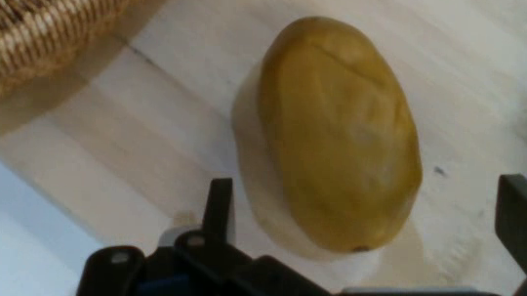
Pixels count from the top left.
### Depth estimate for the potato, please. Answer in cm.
20.1

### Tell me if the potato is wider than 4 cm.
yes

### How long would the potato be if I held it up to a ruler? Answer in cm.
8.8

